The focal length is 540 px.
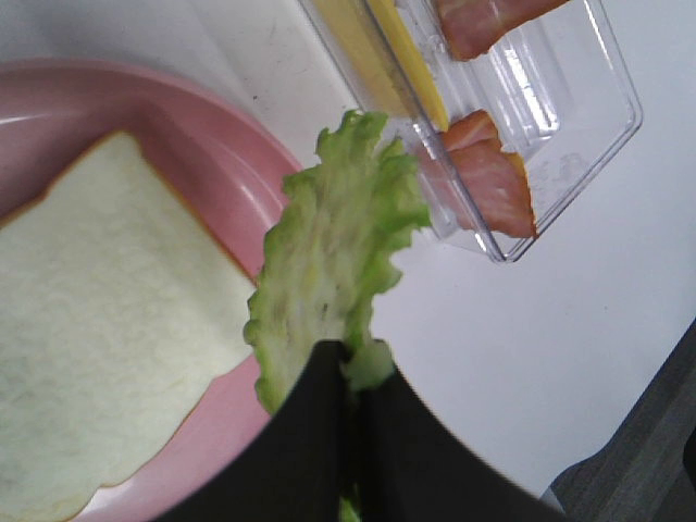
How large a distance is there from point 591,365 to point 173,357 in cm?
29.5

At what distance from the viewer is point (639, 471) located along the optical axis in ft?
5.205

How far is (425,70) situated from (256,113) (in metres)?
0.086

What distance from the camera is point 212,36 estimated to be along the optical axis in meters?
0.238

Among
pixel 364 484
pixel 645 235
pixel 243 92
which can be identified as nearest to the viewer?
pixel 364 484

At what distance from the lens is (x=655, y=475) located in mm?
1625

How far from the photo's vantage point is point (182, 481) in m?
0.234

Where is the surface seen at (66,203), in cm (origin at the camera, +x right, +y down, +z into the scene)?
(-10.0, -1.2, 19.4)

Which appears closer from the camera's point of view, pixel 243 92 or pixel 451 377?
pixel 243 92

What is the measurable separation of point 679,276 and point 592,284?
0.340 feet

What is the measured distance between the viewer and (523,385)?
1.144 feet

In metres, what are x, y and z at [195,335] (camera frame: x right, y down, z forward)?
(-0.061, 0.040, 0.219)

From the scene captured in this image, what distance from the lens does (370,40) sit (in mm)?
229

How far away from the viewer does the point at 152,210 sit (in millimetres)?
209

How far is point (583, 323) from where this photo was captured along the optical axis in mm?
373

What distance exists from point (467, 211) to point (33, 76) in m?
0.181

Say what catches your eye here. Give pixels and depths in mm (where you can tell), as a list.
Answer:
- bread [108,325]: 203 mm
- leaf [332,261]

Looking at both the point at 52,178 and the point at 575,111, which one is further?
the point at 575,111
